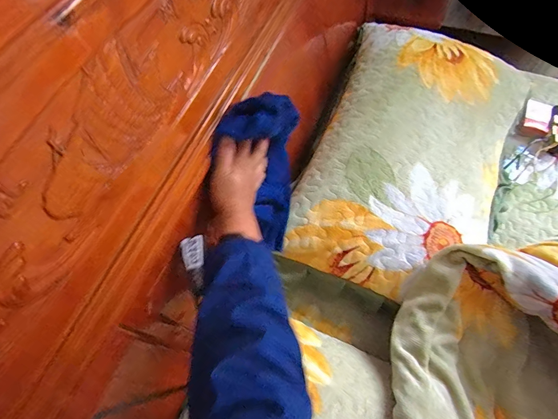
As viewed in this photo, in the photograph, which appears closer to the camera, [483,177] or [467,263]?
[467,263]

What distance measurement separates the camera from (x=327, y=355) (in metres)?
0.506

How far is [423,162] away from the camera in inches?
24.47

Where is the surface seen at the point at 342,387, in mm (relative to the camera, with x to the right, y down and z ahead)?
(88, 247, 468)

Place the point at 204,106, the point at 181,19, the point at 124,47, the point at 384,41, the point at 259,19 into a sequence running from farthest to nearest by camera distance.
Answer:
1. the point at 384,41
2. the point at 259,19
3. the point at 204,106
4. the point at 181,19
5. the point at 124,47

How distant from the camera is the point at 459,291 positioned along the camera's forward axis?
0.520 m

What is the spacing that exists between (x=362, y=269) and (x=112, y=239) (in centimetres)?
39.2

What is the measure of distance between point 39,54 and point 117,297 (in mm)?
225

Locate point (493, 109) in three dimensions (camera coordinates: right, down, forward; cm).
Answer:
(46.5, -21.5, 73.1)

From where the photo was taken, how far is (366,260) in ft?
1.858

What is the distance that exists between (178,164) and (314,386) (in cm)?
34.4

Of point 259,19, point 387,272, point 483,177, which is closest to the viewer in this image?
point 259,19

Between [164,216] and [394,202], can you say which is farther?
[394,202]

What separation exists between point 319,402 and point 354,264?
0.217 m

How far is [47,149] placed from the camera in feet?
0.890

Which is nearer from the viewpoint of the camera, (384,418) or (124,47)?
(124,47)

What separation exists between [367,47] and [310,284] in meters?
0.567

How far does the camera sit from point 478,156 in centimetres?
67.8

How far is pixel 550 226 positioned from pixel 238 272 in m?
0.713

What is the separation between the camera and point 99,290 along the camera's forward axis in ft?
1.074

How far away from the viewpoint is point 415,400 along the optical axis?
444mm

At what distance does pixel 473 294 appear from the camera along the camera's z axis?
0.521m

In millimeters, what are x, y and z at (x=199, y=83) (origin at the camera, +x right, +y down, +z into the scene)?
(-95, -151, 405)
